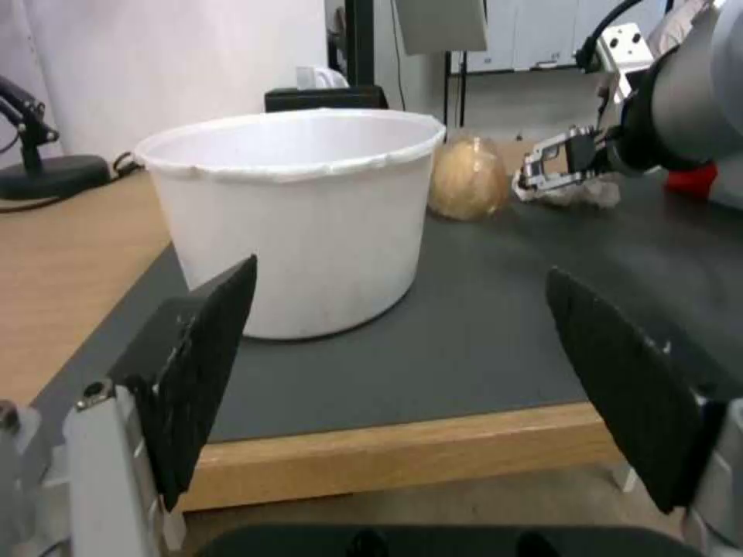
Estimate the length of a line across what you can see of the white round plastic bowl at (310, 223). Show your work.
Physical size ≈ 16.7 cm
Edges: (171, 234), (423, 215)
Size in the image = sqrt((423 - 171)^2 + (234 - 215)^2) = 253 px
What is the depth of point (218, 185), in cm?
19.7
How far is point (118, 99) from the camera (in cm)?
72.1
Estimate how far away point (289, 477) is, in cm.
19.0
